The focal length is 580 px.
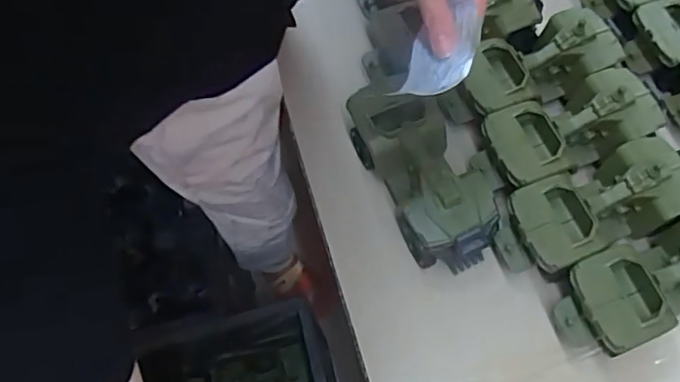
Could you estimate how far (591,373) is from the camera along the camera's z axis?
1.606ft

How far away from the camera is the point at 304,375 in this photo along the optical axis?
1097 millimetres

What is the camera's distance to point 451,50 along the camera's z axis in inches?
15.78

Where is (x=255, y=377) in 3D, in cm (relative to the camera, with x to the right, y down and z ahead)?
(-15.0, 34.4, 111.8)

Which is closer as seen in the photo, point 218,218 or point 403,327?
point 403,327

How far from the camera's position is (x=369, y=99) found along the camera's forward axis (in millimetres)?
544

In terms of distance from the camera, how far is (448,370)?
518mm

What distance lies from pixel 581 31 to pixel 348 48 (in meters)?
0.249

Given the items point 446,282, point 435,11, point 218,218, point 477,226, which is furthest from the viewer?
point 218,218

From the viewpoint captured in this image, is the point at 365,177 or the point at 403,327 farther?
the point at 365,177

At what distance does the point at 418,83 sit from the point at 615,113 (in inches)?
8.73

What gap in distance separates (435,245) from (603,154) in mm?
202

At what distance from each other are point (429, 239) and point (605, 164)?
0.195m

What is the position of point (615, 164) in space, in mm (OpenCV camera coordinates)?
(258, -25, 519)

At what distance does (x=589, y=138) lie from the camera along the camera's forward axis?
544mm

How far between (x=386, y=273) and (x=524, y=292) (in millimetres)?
129

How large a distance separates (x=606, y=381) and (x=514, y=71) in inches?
11.92

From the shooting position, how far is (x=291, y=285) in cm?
120.2

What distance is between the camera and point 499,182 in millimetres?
545

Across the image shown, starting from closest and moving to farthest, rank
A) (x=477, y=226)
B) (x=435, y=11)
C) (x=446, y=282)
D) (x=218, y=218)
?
(x=435, y=11) < (x=477, y=226) < (x=446, y=282) < (x=218, y=218)

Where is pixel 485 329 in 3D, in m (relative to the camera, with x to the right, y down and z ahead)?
(0.133, 0.127, 0.525)

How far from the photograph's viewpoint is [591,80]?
21.27 inches

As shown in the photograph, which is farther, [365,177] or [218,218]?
[218,218]
